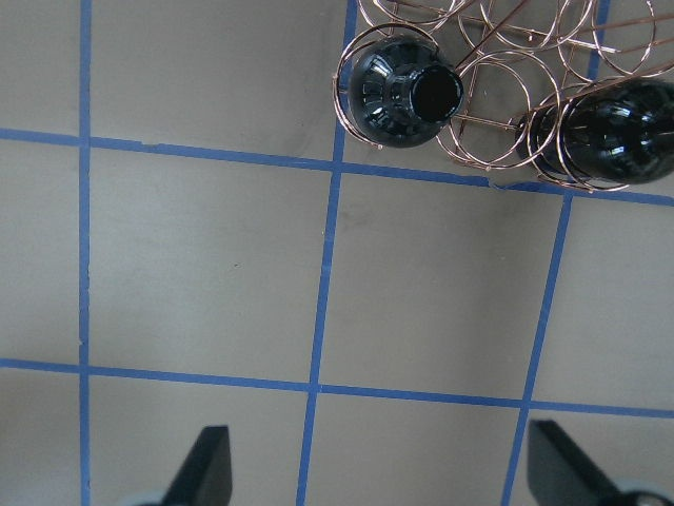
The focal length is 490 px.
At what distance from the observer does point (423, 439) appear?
55.2 centimetres

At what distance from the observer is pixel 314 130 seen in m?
0.48

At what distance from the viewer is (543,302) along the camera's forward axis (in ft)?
1.71

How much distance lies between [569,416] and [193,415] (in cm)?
42.1

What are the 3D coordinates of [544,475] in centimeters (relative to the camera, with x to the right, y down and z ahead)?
(5.6, 6.1, 13.3)

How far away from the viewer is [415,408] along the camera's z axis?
1.784 ft

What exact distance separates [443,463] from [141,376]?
0.35 m

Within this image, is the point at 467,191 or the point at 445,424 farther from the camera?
the point at 445,424

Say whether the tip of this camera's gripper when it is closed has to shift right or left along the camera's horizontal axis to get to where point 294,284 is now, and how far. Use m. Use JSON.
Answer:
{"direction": "left", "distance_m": 0.058}

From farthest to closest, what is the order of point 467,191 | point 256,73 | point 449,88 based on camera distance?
point 467,191 → point 256,73 → point 449,88

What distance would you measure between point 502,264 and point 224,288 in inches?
11.42

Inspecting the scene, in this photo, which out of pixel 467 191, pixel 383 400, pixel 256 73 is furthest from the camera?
pixel 383 400

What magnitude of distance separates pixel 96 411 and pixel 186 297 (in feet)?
0.55

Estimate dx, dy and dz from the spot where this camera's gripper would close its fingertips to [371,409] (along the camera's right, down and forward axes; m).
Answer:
(0.024, 0.115, 0.382)

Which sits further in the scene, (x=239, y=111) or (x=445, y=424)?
(x=445, y=424)

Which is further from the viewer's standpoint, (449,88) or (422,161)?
(422,161)

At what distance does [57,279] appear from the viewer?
0.50m

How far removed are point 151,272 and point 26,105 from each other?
19.4cm

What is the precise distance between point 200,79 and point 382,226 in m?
0.23

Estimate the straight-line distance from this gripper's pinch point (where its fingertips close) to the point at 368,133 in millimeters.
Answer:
223

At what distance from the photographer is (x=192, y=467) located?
119 millimetres

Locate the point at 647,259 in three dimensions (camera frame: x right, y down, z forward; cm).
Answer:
(32.5, 0.7, 51.5)

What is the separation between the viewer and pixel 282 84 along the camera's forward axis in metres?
0.47

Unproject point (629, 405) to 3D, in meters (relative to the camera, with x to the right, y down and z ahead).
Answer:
(0.329, 0.172, 0.552)

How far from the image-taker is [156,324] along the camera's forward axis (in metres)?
0.51

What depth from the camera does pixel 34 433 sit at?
53.6 cm

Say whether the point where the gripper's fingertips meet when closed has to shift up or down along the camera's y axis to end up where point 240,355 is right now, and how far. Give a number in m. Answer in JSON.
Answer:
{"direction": "down", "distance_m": 0.052}
